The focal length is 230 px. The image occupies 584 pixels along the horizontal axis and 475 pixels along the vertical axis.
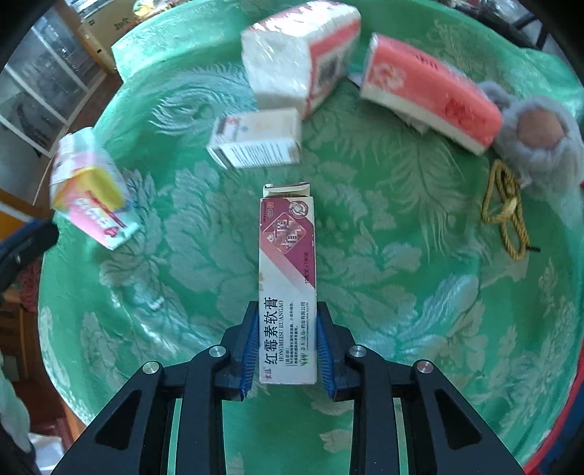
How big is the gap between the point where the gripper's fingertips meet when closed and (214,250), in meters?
0.078

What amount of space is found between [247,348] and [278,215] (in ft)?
0.232

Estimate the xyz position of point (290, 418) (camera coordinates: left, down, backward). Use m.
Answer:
(-0.002, 0.128, -0.133)

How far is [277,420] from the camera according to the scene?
0.439 feet

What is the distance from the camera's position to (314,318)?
0.108m

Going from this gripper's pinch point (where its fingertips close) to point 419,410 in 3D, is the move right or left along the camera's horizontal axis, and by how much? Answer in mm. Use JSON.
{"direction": "right", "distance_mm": 41}

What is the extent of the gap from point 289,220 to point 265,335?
0.061m

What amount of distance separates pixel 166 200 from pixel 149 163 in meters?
0.063

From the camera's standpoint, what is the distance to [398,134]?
17.4 centimetres

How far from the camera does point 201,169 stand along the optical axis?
0.617ft

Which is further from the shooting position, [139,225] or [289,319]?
[139,225]

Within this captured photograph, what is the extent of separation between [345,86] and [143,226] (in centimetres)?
25.7

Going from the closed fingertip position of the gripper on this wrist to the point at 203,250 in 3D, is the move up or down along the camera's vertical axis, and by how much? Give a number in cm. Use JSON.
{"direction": "up", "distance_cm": 3.4}

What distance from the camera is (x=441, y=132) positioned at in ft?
0.529

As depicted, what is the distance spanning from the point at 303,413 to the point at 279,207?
5.73 inches

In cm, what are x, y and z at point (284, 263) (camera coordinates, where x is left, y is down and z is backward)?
(0.2, 0.8, -11.5)

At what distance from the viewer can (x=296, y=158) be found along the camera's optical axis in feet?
0.556

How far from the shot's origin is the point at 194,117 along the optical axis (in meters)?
0.204

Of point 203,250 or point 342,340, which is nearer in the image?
point 342,340

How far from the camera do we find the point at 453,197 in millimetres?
154

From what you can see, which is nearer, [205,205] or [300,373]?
[300,373]

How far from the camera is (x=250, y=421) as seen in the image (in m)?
0.136

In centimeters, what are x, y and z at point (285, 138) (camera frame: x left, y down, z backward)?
(0.2, -7.8, -14.8)

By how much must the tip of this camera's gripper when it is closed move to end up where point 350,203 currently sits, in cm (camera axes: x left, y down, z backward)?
(-4.7, -7.1, -3.7)
